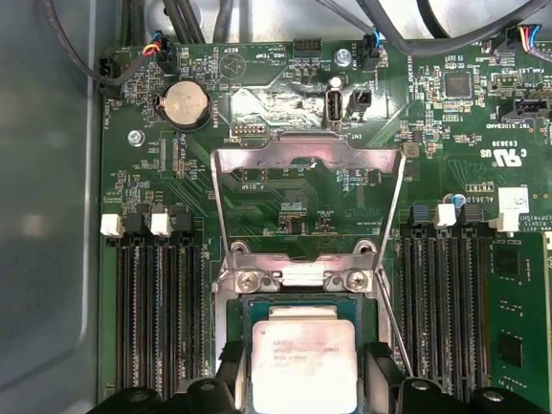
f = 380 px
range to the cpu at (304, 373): 156 millimetres
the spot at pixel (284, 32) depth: 189 millimetres
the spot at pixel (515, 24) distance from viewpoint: 161 millimetres
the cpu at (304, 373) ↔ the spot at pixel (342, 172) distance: 87 millimetres
